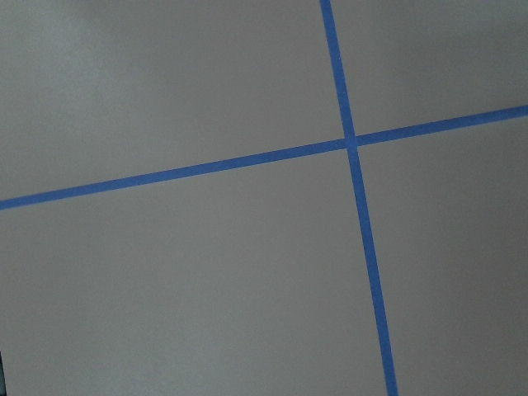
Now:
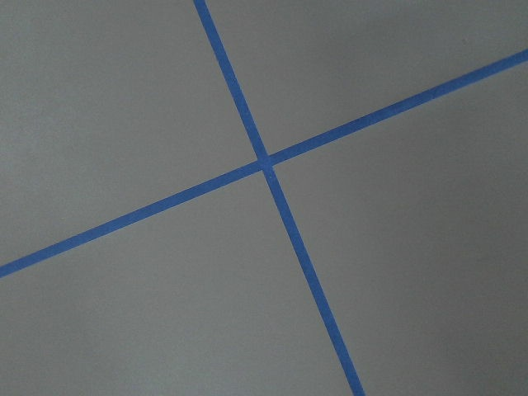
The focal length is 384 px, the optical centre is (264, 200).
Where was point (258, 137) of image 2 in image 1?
[350, 117]
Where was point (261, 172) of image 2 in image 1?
[345, 150]
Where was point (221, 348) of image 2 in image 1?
[271, 305]
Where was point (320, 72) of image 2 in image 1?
[423, 67]
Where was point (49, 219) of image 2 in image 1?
[140, 153]
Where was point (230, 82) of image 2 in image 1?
[334, 60]
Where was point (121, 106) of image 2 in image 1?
[228, 62]
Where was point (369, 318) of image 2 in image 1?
[417, 308]
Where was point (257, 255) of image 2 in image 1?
[324, 227]
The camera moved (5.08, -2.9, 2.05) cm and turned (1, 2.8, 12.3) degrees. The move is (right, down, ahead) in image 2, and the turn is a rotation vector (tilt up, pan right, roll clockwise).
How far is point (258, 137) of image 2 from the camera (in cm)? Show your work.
Same point in image 1: (350, 117)
Lens distortion: small
Without the rotation = (350, 117) rotated by (-1, -2.8, -12.3) degrees = (312, 110)
Disparity in x = 312 - 258 = 54 px
Pixels from centre = 312 - 264 = 48 px
Depth = (focal length * move right - pixels from centre * move ahead) / disparity = (384 * 5.08 - 48 * 2.05) / 54 = (1950.72 - 98.4) / 54 = 1852.32 / 54 = 34.3 cm
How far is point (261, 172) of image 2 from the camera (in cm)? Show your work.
Same point in image 1: (345, 150)
Lens distortion: small
Without the rotation = (345, 150) rotated by (-1, -2.8, -12.3) degrees = (314, 143)
Disparity in x = 314 - 261 = 53 px
Pixels from centre = 314 - 264 = 50 px
Depth = (focal length * move right - pixels from centre * move ahead) / disparity = (384 * 5.08 - 50 * 2.05) / 53 = (1950.72 - 102.5) / 53 = 1848.22 / 53 = 34.9 cm
